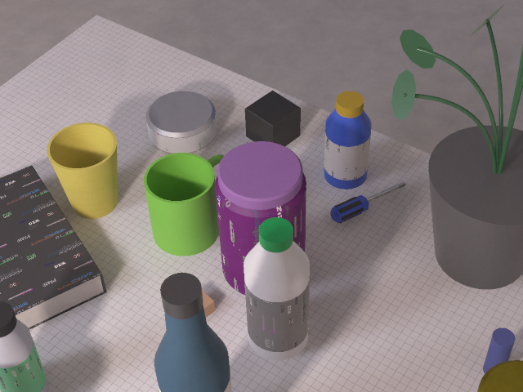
Let me know the depth of the cube at x=273, y=119. I need it in inches. -> about 41.2 inches
Of the bottle at x=189, y=342 and the screwdriver at x=358, y=205, which is a longer way from the camera? -> the screwdriver
Report the depth value at the spot at pixel x=159, y=166. I need it in inches. -> about 37.6 inches
